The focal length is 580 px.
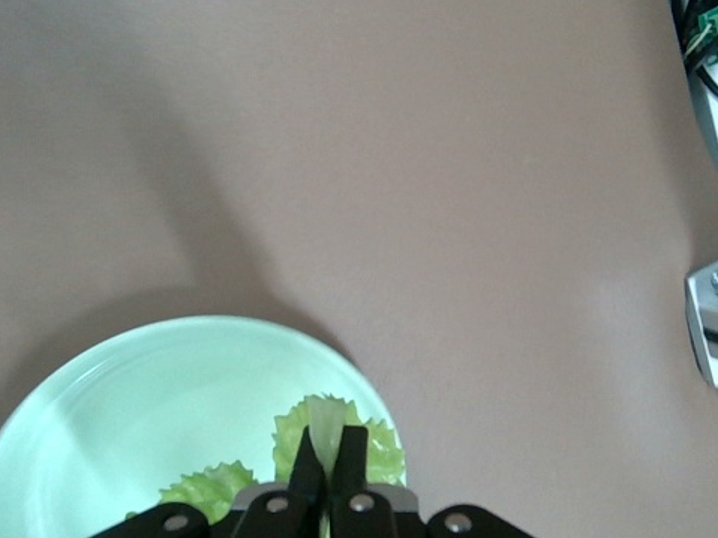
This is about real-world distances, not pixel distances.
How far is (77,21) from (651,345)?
1.196 ft

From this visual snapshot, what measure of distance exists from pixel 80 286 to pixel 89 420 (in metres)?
0.063

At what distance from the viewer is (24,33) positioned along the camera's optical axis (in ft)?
0.826

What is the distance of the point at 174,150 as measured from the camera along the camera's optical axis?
0.275m

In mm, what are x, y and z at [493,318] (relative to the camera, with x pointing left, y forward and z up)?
(-78, 333, -28)

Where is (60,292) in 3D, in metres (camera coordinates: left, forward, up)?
(0.140, 0.274, -0.011)

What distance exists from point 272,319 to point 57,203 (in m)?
0.114

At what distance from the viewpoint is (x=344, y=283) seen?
307mm

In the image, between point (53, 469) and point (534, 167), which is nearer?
point (53, 469)

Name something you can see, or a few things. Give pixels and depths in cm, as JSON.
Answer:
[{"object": "mint plate", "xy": [113, 420], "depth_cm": 27.8}]

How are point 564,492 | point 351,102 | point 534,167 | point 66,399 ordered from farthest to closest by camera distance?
point 564,492 > point 534,167 > point 351,102 > point 66,399

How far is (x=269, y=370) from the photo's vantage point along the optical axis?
0.958 ft

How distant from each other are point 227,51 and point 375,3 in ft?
0.253

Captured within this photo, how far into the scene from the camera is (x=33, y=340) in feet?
0.901

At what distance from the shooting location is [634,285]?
35.4 cm

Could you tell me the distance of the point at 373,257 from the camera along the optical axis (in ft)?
1.012

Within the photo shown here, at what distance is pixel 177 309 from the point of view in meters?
0.288
